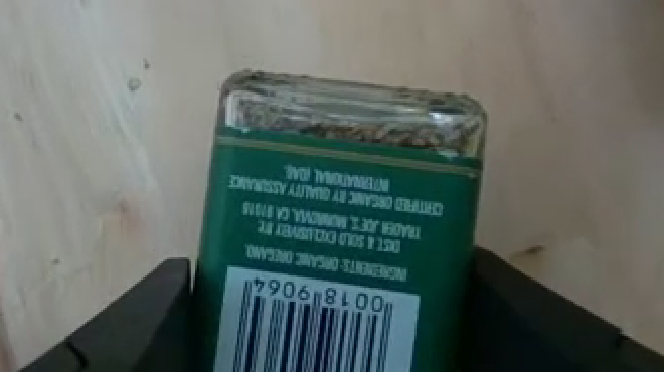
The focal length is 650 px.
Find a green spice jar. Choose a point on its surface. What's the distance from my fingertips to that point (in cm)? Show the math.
Where the fingertips would meet: pixel (317, 283), depth ~ 11.0 cm
Green spice jar: pixel (343, 186), depth ~ 9.3 cm
Ahead = object depth - fingertip depth = 9.3 - 11.0 = -1.7 cm
Right of the fingertips ~ 0.2 cm
Down from the fingertips ~ -1.7 cm
Straight-line distance = sqrt(ahead**2 + right**2 + down**2) = sqrt((-1.7)**2 + 0.2**2 + (-1.7)**2) = 2.4 cm
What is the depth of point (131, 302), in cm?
8.6
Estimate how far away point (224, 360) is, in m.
0.093
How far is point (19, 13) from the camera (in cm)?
15.6
